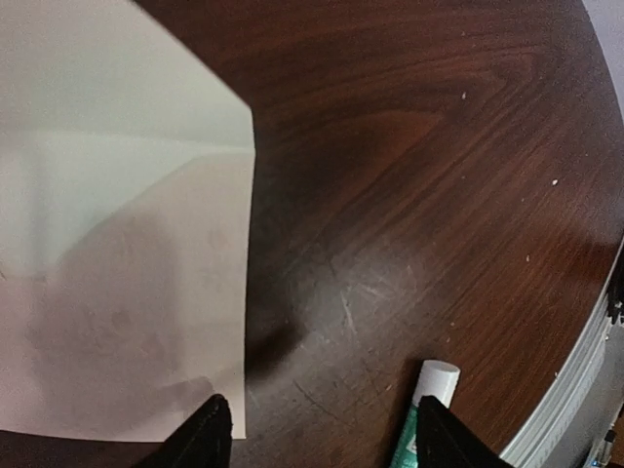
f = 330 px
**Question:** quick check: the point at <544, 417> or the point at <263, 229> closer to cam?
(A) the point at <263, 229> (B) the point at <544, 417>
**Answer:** A

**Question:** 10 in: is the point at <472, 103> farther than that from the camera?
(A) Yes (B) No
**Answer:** B

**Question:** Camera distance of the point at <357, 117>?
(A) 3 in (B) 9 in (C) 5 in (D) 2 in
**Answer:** C

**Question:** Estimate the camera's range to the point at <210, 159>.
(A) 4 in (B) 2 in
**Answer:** A

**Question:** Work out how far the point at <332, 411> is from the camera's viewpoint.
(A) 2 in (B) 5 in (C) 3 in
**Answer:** B

